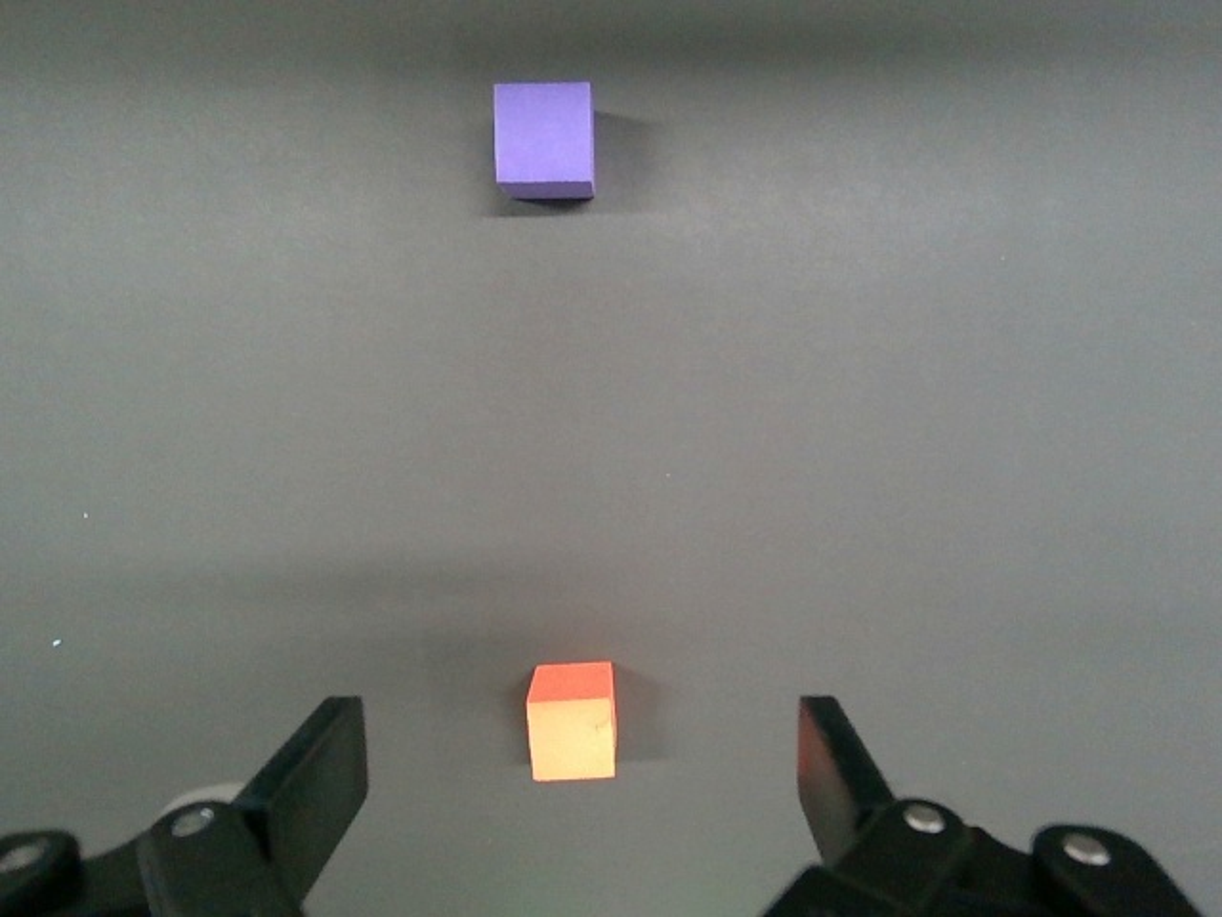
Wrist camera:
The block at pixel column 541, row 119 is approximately 6.4 cm in width.
